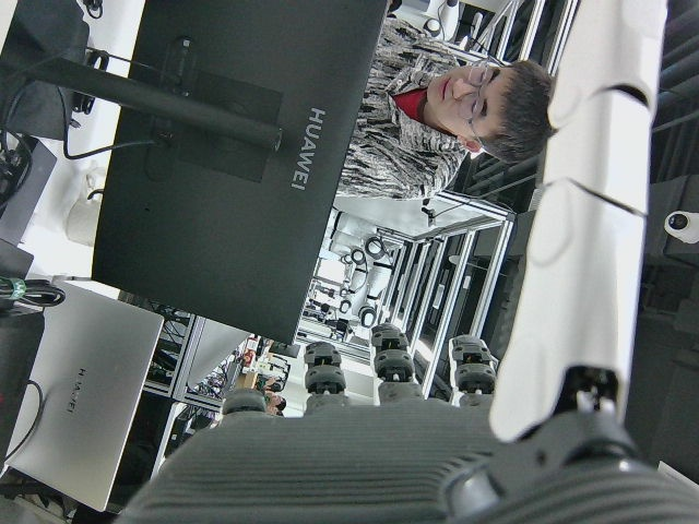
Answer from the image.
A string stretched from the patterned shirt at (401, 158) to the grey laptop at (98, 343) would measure 830 millimeters.
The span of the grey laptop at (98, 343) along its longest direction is 311 millimeters.
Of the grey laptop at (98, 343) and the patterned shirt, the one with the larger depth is the patterned shirt.
